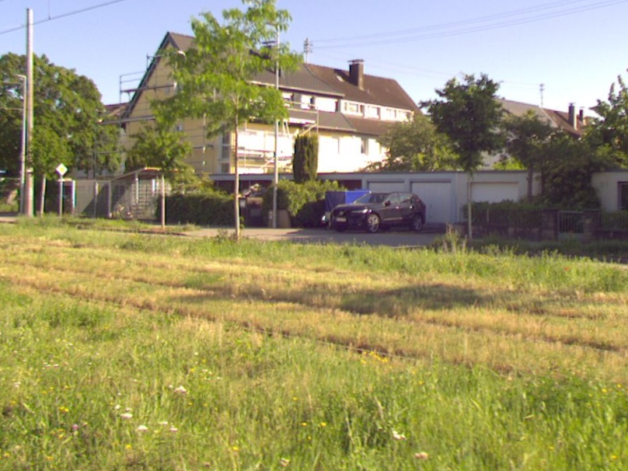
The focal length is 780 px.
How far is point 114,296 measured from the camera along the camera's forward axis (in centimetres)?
1071

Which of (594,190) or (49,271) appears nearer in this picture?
(49,271)

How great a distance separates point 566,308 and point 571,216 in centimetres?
1560

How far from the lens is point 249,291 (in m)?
10.9

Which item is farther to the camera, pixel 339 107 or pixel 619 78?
pixel 339 107

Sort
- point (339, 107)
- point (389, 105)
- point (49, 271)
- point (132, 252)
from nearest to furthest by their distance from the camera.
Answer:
1. point (49, 271)
2. point (132, 252)
3. point (339, 107)
4. point (389, 105)

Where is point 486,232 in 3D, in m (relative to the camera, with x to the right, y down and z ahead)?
(5.88, -0.10, 26.16)

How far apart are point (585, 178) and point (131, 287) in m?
21.6

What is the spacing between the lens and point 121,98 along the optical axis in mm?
53631

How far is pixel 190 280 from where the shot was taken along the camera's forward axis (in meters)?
12.3

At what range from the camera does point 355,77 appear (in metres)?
62.1

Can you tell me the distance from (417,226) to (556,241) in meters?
8.27

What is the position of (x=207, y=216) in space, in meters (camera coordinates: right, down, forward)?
(-4.93, -0.91, 36.54)

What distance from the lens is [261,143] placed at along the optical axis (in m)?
48.9

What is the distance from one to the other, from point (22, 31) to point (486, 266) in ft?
123

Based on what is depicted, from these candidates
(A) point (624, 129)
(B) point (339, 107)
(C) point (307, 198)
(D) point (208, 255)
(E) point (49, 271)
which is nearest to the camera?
(E) point (49, 271)

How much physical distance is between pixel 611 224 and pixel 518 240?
315 cm

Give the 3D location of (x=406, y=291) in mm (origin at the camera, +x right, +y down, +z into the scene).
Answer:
(1372, 792, 11318)

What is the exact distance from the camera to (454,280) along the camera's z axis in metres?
12.8

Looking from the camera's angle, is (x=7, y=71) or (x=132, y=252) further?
(x=7, y=71)

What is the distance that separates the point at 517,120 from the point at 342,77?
37.4m

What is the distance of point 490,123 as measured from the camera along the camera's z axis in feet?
71.3

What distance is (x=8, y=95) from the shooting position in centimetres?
6980
